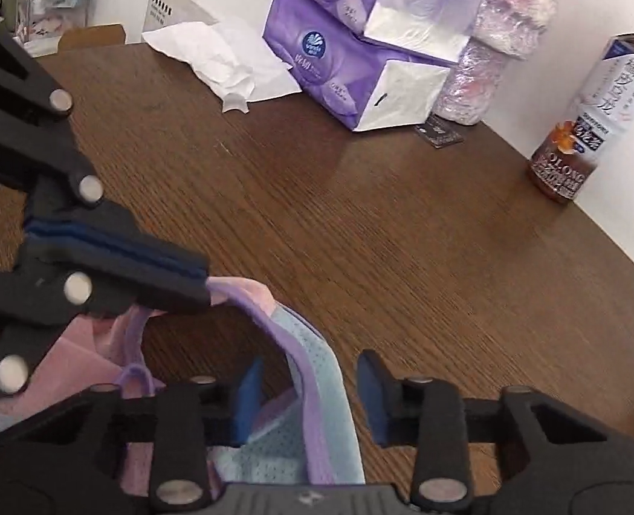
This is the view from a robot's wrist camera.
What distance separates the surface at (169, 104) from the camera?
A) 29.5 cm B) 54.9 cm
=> A)
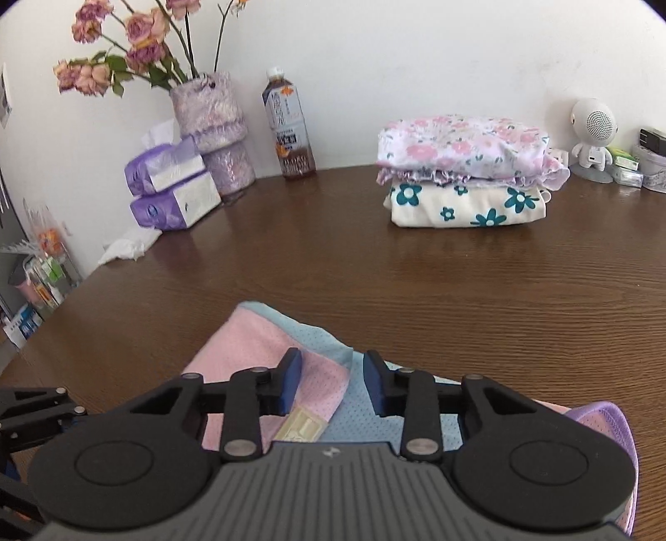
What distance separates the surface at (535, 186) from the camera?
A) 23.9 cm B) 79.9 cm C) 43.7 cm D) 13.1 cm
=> A)
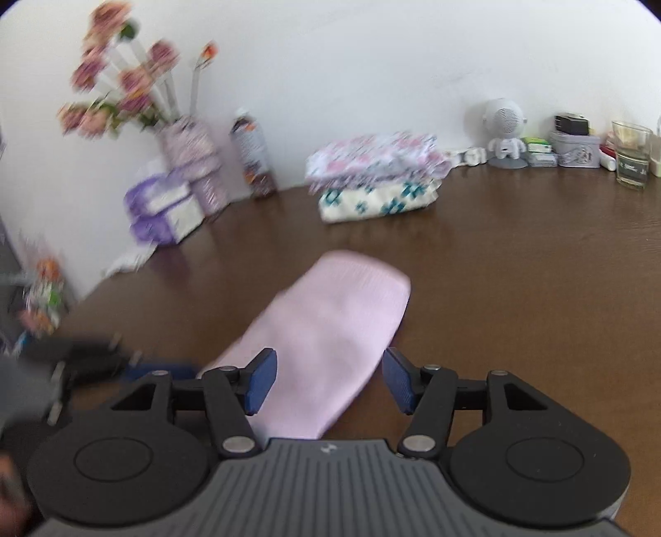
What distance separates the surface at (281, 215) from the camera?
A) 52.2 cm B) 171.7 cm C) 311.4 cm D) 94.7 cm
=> A)
